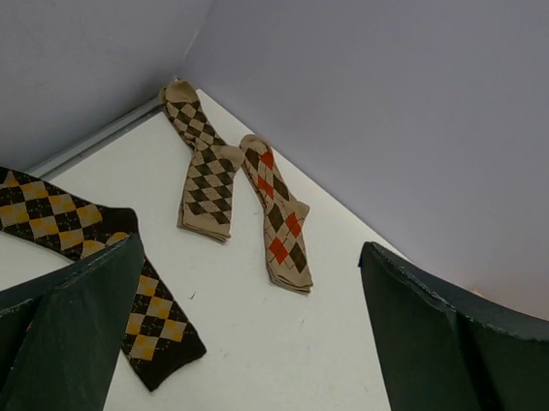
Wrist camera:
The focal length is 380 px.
> Which of the spot at pixel <495, 12> and the spot at pixel <47, 294> is at the greater distance from the camera? Reply in plain English.
The spot at pixel <495, 12>.
> For this photo, is the spot at pixel <134, 205> or the spot at pixel <267, 215> closer to the camera? Reply in plain English.
The spot at pixel <134, 205>, I think.
> Tell me the distance from the viewpoint to the spot at pixel <349, 405>. Reply in plain English.
49.6 centimeters, roughly.
> Where along the depth axis is the spot at pixel <57, 200>, counting from the camera? Reply in plain English.
I'd estimate 42.6 centimeters.
